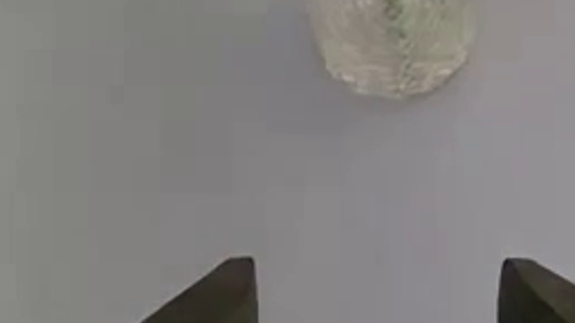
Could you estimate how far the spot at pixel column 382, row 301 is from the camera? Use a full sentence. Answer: Along the camera's viewing axis, the spot at pixel column 382, row 301 is 23.6 centimetres out.
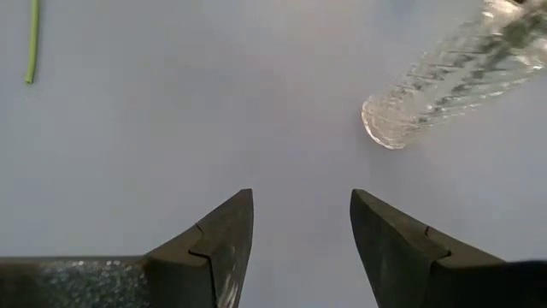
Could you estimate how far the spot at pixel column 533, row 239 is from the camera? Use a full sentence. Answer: Along the camera's viewing axis, the spot at pixel column 533, row 239 is 23.8 centimetres out.
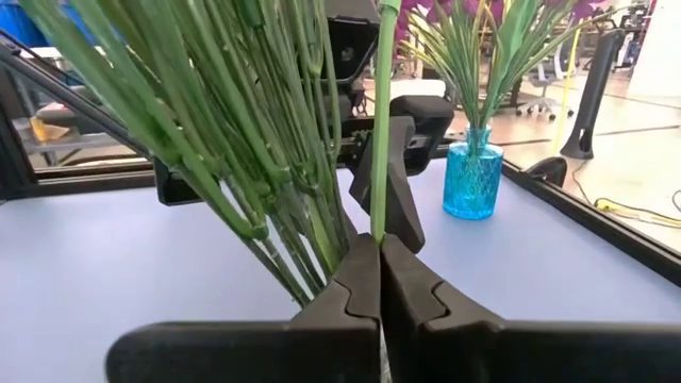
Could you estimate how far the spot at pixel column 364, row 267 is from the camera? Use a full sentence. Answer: Along the camera's viewing axis, the spot at pixel column 364, row 267 is 8.0 centimetres out.
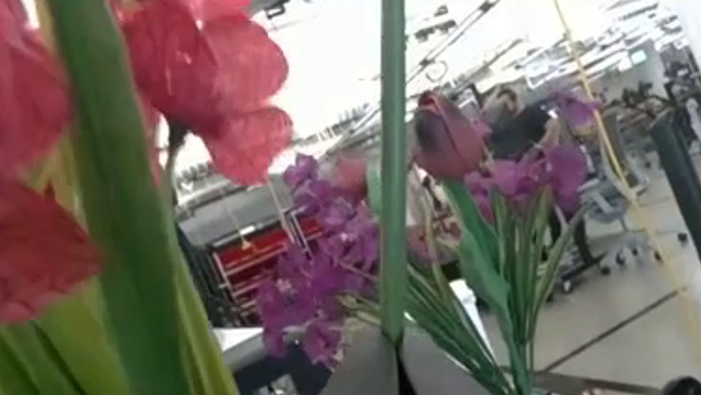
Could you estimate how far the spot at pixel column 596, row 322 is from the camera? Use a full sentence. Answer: Along the camera's viewing axis, the spot at pixel column 596, row 322 is 354.9 centimetres out.
